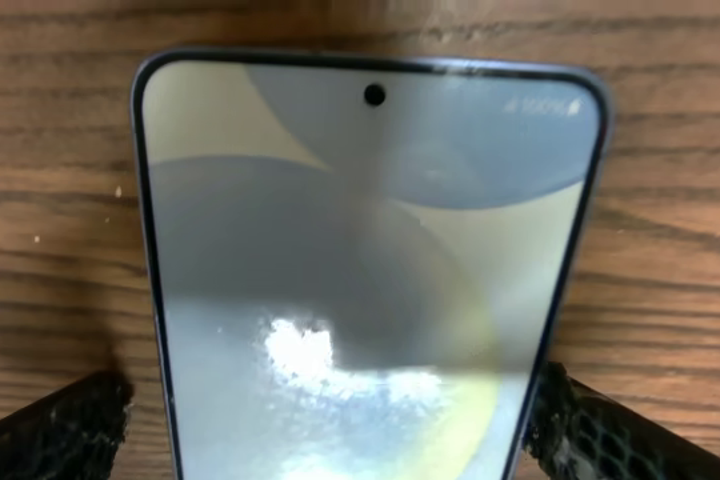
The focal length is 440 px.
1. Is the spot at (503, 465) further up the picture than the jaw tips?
No.
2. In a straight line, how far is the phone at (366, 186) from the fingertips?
Looks like 4.8 cm.
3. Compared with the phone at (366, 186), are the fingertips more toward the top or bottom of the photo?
The fingertips are closer to the bottom edge than the phone at (366, 186).
